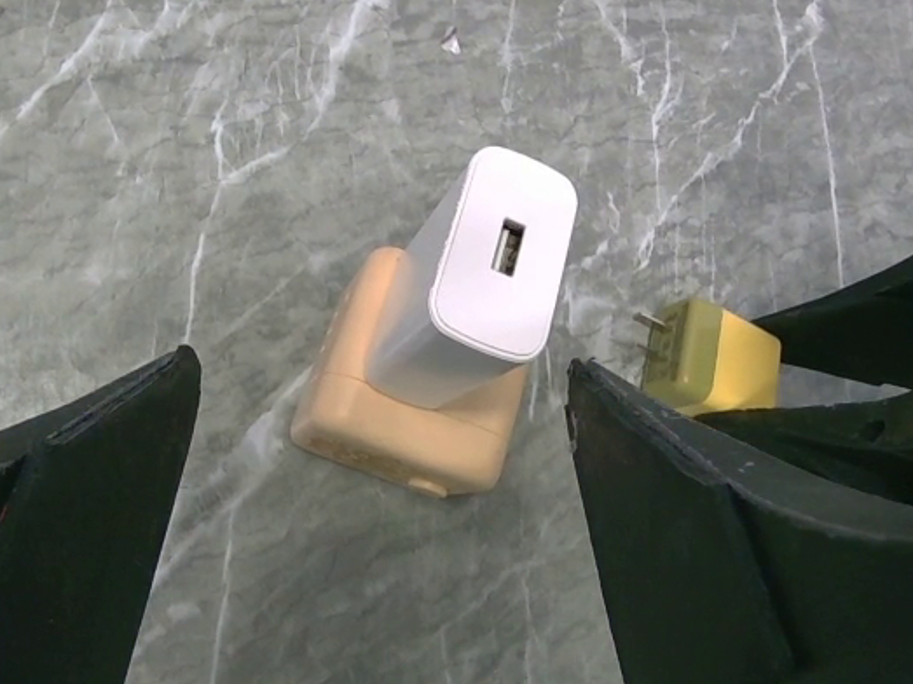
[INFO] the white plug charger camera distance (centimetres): 14
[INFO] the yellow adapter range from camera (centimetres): 26
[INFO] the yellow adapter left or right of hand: right
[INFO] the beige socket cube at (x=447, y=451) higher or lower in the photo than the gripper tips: lower
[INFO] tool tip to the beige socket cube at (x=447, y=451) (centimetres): 5
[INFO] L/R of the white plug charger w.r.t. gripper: right
